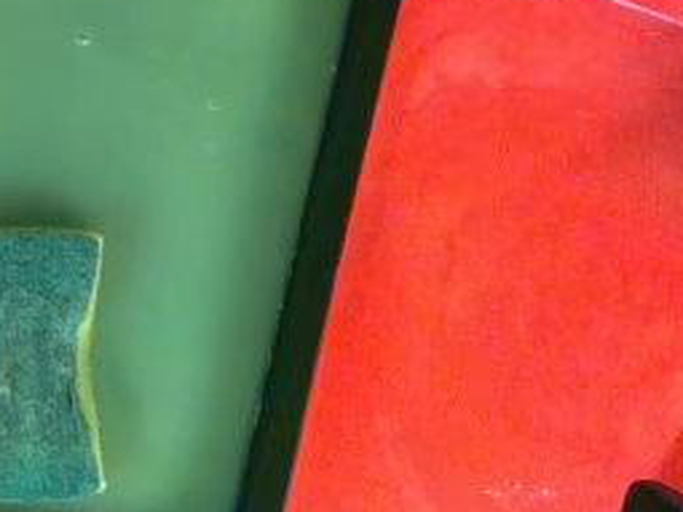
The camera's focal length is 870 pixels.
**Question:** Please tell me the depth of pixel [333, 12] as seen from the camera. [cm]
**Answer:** Close to 35.4 cm.

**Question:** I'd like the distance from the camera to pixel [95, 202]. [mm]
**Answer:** About 318 mm.

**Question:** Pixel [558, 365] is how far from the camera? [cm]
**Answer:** 38.3 cm.

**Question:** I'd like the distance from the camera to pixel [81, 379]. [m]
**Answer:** Roughly 0.294 m from the viewpoint.

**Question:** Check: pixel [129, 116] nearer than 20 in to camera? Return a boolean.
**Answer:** True

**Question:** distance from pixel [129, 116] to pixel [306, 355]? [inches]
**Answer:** 4.4 in or so.

